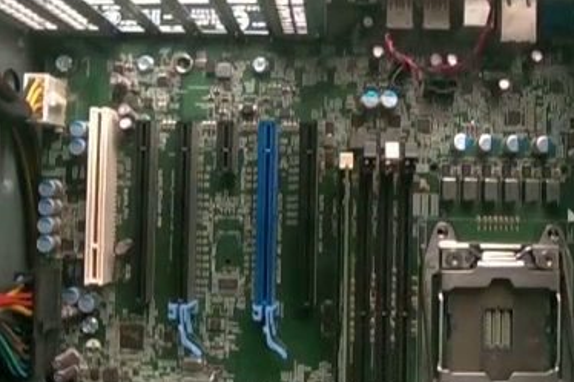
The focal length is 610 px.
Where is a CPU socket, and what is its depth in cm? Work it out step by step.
Position in the image: (490, 296)
Opposite edges: (421, 326), (562, 326)
Size in pixels = 562 - 421 = 141 px
Real size ≈ 7.1 cm
Depth = focal length · real size / size in pixels = 610 · 7.1 / 141 = 30.7 cm
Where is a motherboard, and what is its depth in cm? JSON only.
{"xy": [295, 223], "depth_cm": 30.6}
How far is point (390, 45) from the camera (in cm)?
30.5
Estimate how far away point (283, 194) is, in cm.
30.7
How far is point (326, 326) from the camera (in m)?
0.304
